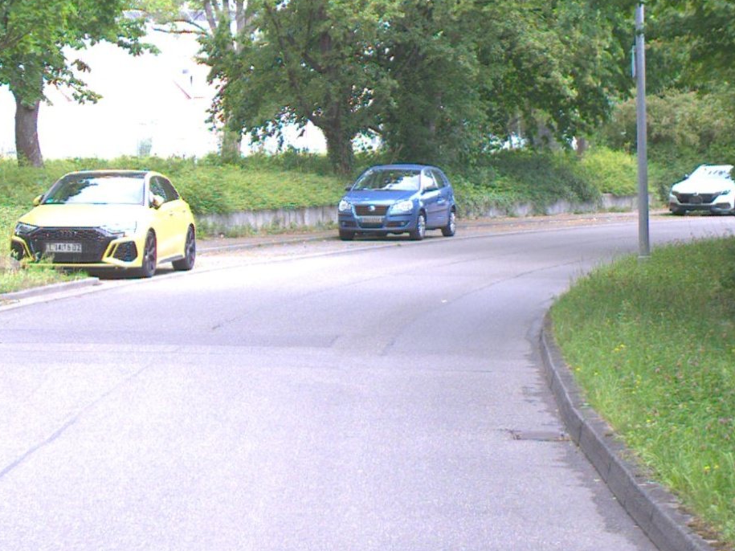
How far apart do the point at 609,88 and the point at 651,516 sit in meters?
63.9

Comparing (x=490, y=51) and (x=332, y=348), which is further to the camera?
(x=490, y=51)

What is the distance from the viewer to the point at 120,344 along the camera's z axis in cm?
2379

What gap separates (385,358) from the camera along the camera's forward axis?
22723 mm

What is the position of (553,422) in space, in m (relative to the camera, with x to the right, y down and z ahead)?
(1.17, 0.92, 17.50)

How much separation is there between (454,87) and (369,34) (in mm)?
6897

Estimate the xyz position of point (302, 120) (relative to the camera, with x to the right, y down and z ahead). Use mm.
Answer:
(-1726, -4068, 73030)

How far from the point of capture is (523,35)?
2433 inches

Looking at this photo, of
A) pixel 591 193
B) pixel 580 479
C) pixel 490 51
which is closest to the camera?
pixel 580 479

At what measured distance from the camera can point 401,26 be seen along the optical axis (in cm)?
5998

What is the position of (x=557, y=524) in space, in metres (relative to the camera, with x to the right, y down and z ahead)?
(0.84, 1.10, 12.35)

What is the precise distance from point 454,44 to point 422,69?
2.21 metres

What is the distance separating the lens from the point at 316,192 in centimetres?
5697

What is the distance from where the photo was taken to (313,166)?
225 ft

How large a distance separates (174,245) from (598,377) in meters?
18.1

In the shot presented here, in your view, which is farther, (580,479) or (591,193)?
(591,193)

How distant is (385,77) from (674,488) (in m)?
49.5

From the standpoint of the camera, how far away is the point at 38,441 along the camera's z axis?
51.5ft

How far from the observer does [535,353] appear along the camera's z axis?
2353 cm

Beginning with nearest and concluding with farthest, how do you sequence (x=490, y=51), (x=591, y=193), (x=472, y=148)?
1. (x=490, y=51)
2. (x=472, y=148)
3. (x=591, y=193)

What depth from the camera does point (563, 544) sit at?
11655 millimetres

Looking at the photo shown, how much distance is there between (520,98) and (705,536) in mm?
65428
